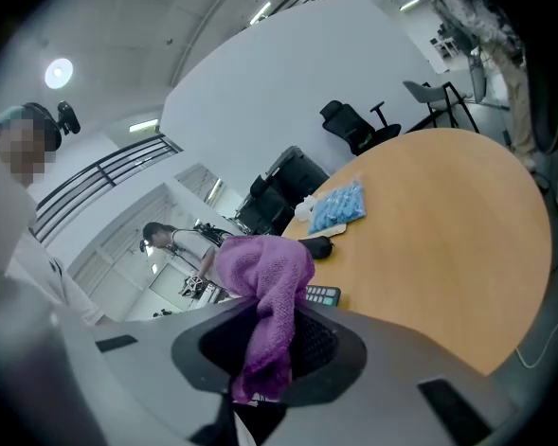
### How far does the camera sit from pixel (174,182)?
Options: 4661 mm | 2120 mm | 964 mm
2120 mm

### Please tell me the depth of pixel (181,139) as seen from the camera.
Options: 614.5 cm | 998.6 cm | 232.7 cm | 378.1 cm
232.7 cm

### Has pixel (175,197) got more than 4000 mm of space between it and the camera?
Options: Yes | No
No

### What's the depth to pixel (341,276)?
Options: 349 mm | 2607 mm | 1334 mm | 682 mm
349 mm

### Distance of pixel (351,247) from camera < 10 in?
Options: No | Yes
No

